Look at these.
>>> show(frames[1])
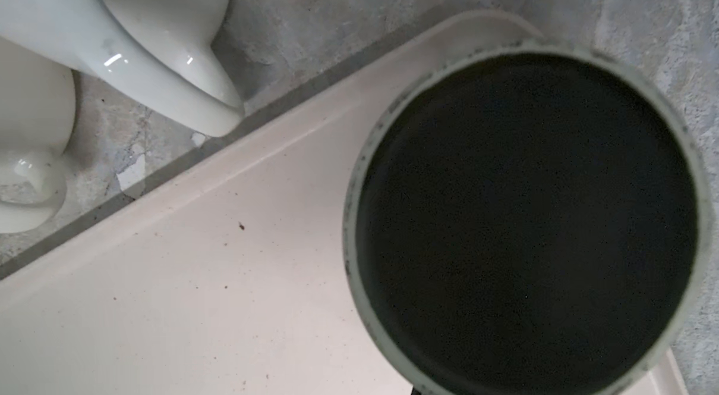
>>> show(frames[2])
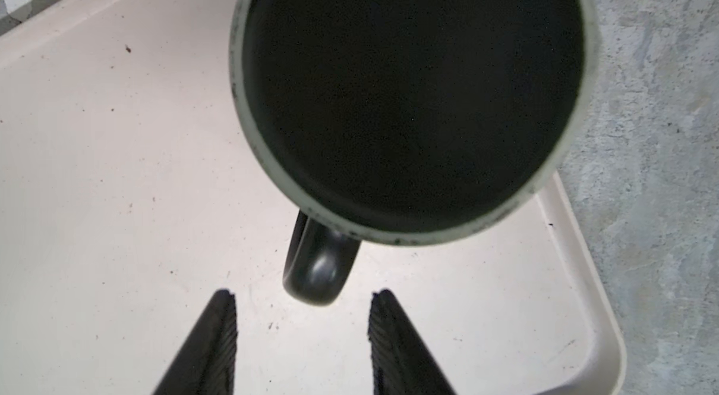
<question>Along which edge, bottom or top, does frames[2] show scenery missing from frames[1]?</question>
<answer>bottom</answer>
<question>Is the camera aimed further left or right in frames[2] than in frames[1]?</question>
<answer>right</answer>
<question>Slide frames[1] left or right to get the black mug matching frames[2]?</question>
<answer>left</answer>
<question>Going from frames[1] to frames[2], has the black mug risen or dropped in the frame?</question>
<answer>risen</answer>
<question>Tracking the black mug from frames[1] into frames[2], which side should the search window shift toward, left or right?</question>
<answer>left</answer>
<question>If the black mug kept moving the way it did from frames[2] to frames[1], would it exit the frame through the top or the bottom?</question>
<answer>the bottom</answer>
